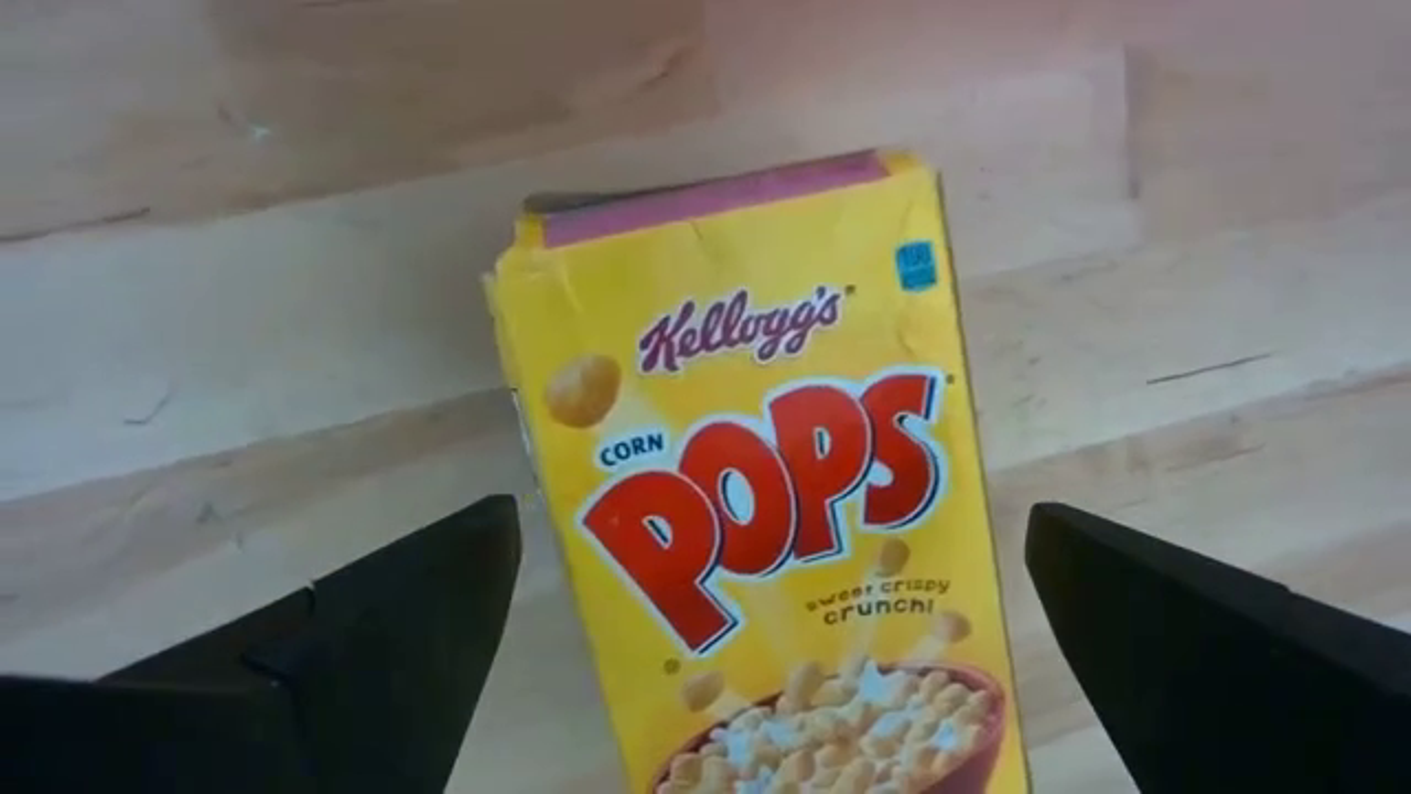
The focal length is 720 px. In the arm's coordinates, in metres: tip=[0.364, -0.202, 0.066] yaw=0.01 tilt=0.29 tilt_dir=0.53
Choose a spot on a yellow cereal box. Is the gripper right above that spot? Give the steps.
Yellow cereal box: pixel (728, 323)
Going straight down, the gripper lands at: (764, 513)
Gap right in the picture ~ -0.006 m
Gap up in the picture ~ 0.030 m
Picture right, in the arm's axes = (cos(yaw), sin(yaw)) = (cos(0.01), sin(0.01)) = (1.000, 0.010)
Picture up, in the arm's axes = (-sin(yaw), cos(yaw)) = (-0.010, 1.000)
Move = gap right * picture right + gap up * picture up = -0.006 * (1.000, 0.010) + 0.030 * (-0.010, 1.000) = (-0.006, 0.030) m
Goal = tip + move = (0.364, -0.202) + (-0.006, 0.030) = (0.358, -0.172) m
Distance to move = sqrt((-0.006)**2 + 0.030**2) = 0.031 m
Lined up (within 0.02 m)? 0.031 >= 0.02, so no
